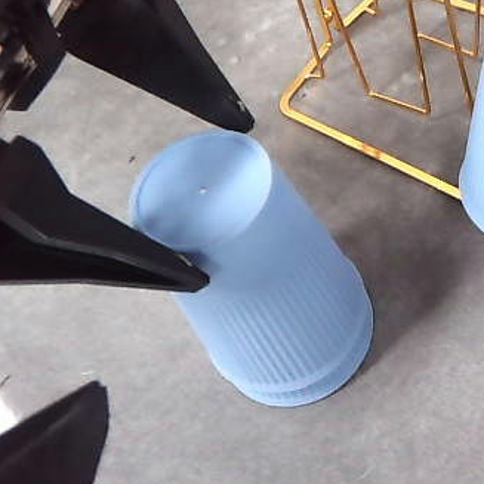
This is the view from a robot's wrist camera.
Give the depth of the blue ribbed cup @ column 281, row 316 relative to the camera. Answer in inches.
Maybe 10.5 inches.
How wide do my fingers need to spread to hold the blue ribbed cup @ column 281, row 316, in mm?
Roughly 65 millimetres.
